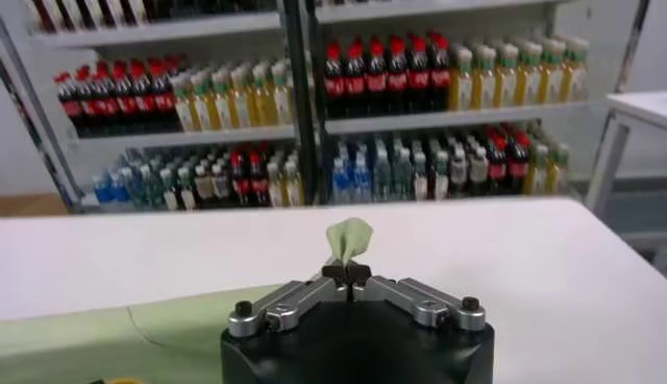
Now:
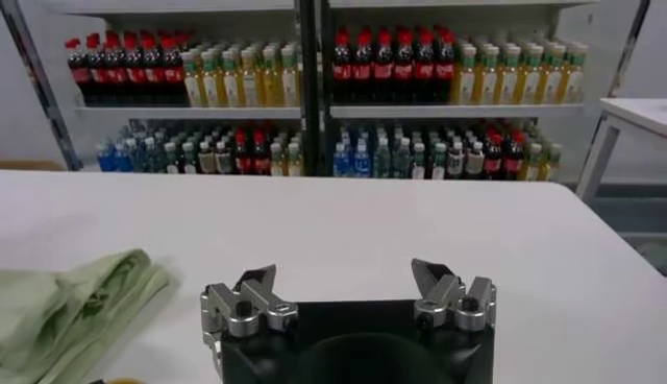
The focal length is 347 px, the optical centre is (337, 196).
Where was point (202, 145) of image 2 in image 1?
[198, 170]
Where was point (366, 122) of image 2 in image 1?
[363, 135]
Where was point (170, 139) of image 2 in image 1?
[166, 165]
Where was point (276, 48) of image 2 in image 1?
[266, 67]
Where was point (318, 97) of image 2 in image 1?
[312, 113]
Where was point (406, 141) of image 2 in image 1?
[406, 152]
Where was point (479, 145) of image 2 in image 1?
[483, 151]
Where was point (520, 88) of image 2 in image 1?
[521, 89]
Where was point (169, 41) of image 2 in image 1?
[158, 68]
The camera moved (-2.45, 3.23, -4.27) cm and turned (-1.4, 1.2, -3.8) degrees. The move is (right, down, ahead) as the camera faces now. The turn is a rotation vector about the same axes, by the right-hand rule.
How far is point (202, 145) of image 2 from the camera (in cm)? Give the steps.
In image 1: (198, 170)
Lens distortion: small
Corrected for the turn = (198, 170) rotated by (1.4, -1.2, 3.8) degrees = (191, 152)
Shift in x = 191 − 202 = -11 px
Pixels from centre = 191 − 337 = -146 px
Depth = (focal length × move right − pixels from centre × move ahead) / shift = (347 × (-2.45) − (-146) × (-4.27)) / (-11) = (-850.15 − 623.42) / (-11) = -1473.57 / (-11) = 134.0 cm
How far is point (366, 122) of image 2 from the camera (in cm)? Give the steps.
In image 1: (363, 135)
Lens distortion: small
Corrected for the turn = (363, 135) rotated by (1.4, -1.2, 3.8) degrees = (360, 128)
Shift in x = 360 − 366 = -6 px, too small to triangulate
Depth ≈ 148.7 cm
